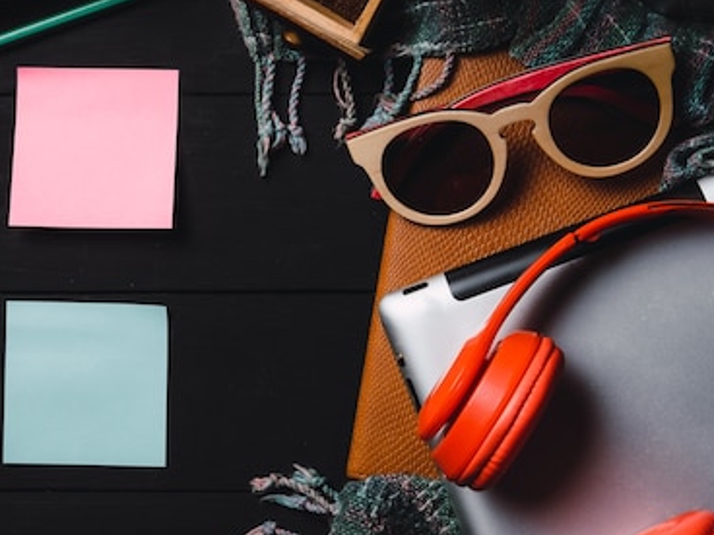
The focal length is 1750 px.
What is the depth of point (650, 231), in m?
0.758
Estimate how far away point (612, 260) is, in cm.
76.0
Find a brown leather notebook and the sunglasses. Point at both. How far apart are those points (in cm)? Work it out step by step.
Brown leather notebook: at (460, 247), depth: about 79.1 cm
Sunglasses: at (561, 115), depth: about 78.7 cm
Offset across the image: about 7.4 cm
Depth offset = 79.1 - 78.7 = 0.4 cm
Total distance = sqrt(offset across the image^2 + depth offset^2) = sqrt(7.4^2 + 0.4^2) = 7.4 cm
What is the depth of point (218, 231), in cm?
82.6
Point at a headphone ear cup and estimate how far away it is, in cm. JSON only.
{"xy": [499, 409], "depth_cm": 71.6}
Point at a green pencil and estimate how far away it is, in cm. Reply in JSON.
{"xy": [0, 41], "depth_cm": 81.7}
